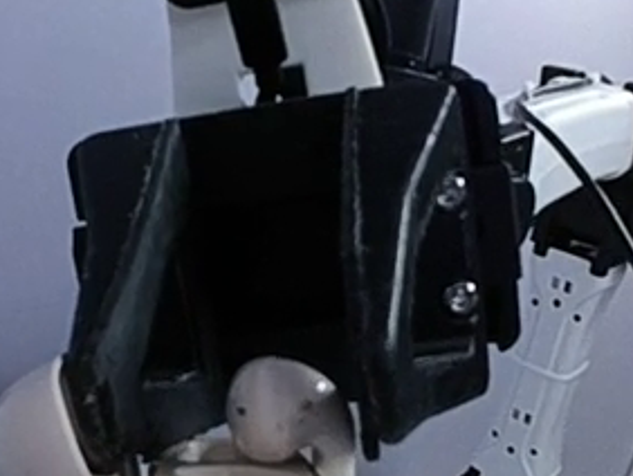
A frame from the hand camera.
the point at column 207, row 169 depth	16.1 cm
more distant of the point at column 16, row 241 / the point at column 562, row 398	the point at column 16, row 241
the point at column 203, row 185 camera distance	16.1 cm
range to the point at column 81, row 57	74.5 cm
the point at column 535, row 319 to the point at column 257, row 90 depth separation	36.4 cm
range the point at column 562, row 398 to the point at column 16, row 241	55.8 cm
